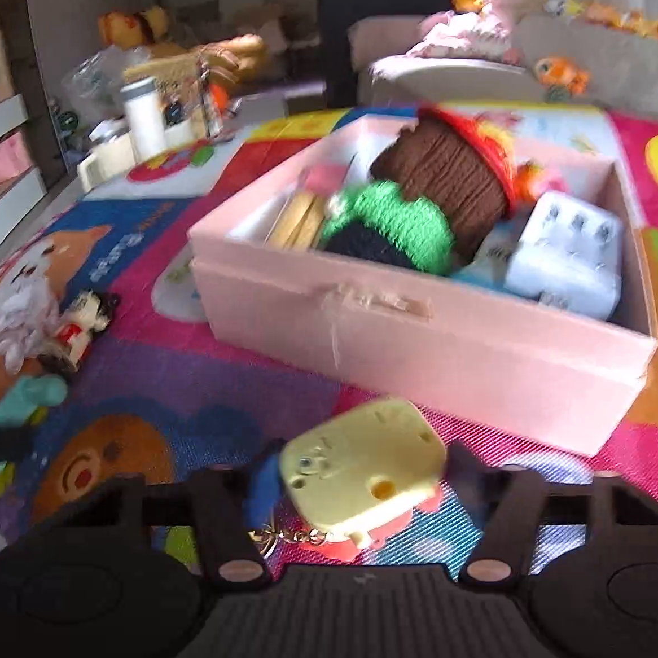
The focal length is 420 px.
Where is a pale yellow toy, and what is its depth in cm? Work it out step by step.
Location: (365, 458)
Endpoints: (298, 515), (426, 420)
Apparent size = √((426 - 298)² + (515 - 420)²) = 159 px
Real size ≈ 4.7 cm
Distance = focal length · real size / apparent size = 420 · 4.7 / 159 = 12.4 cm
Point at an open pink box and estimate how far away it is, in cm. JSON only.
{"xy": [444, 351], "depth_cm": 15.1}
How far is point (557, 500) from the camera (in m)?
0.08
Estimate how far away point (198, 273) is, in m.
0.18
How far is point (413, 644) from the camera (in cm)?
4.2
